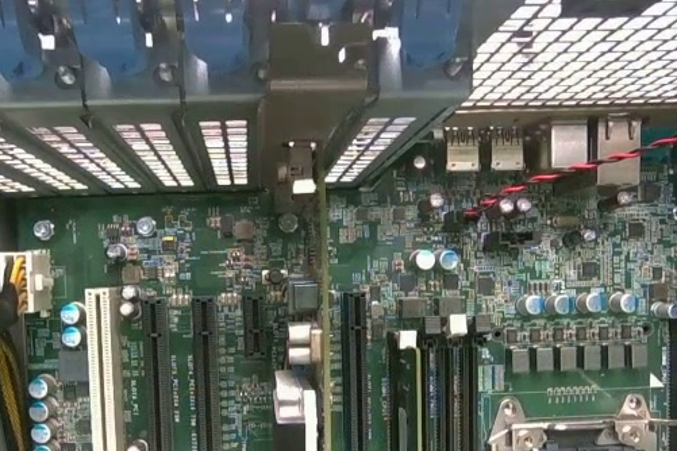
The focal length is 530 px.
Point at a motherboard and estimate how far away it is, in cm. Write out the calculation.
Location: (503, 370)
Opposite edges: (30, 375), (676, 375)
Apparent span = 676 - 30 = 646 px
True span: about 27.7 cm
Distance from the camera = focal length * true span / apparent span = 530 * 27.7 / 646 = 22.7 cm
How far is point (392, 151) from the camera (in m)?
0.16
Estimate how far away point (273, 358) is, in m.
0.22
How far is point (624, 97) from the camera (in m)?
0.18
